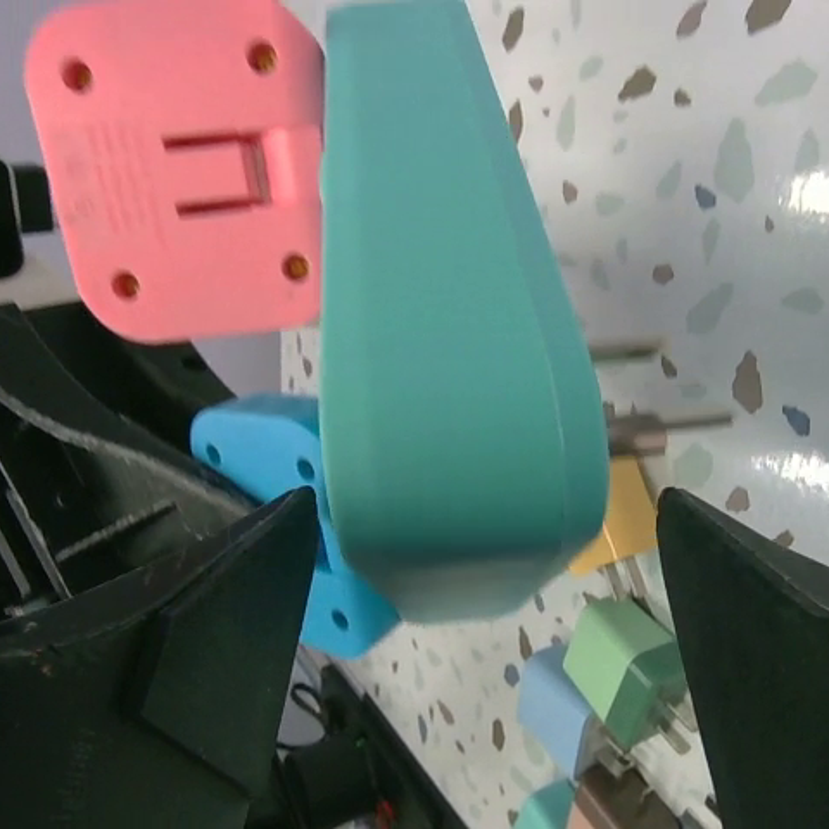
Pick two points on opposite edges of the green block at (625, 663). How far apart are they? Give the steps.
Actual span ≈ 4.9 cm
Edge pixels: (586, 606), (659, 711)
Span in pixels = √((659 - 586)² + (711 - 606)²) = 128 px
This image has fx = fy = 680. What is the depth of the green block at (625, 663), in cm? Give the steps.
Depth = focal length × actual span / span in pixels = 680 × 4.9 / 128 = 26.0 cm
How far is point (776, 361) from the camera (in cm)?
22.4
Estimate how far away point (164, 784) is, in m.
0.080
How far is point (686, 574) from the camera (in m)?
0.126
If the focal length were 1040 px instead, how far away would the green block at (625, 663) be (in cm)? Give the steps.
Depth = focal length × actual span / span in pixels = 1040 × 4.9 / 128 = 39.8 cm
